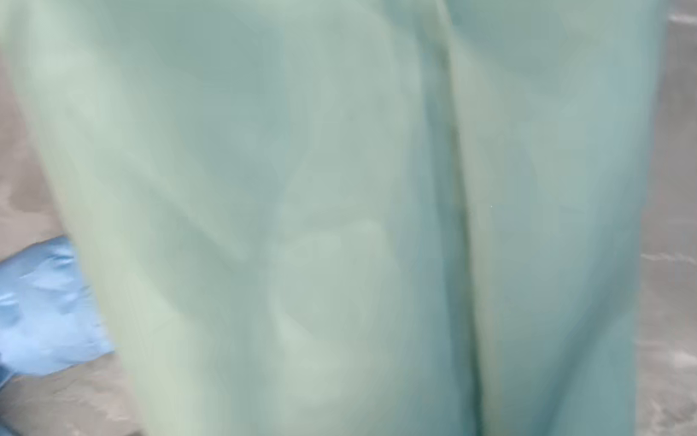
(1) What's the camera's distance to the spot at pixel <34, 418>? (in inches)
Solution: Around 13.1 inches.
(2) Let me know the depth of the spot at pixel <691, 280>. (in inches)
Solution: The depth is 9.4 inches.
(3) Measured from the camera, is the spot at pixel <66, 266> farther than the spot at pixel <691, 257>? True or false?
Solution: True
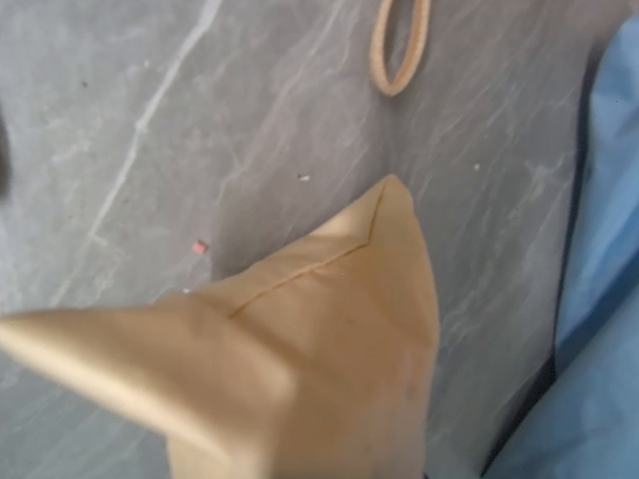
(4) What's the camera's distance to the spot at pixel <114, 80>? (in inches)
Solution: Around 3.1 inches.
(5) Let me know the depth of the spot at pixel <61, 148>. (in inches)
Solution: The depth is 3.1 inches.
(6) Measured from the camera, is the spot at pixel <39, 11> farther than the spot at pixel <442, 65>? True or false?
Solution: False
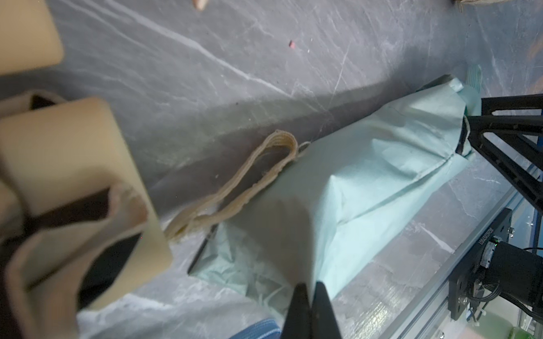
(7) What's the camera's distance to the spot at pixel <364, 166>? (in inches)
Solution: Around 4.9 inches.
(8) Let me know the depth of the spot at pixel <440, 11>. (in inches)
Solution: The depth is 7.8 inches.
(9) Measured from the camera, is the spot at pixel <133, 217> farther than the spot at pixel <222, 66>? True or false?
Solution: False
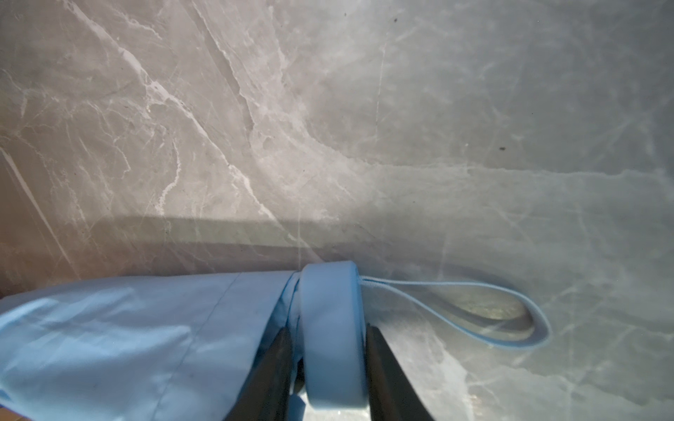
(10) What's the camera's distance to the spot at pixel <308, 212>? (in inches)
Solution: Around 4.8 inches.
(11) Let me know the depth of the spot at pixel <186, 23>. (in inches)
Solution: The depth is 5.5 inches.
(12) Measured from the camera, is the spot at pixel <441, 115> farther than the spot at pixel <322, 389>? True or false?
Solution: True
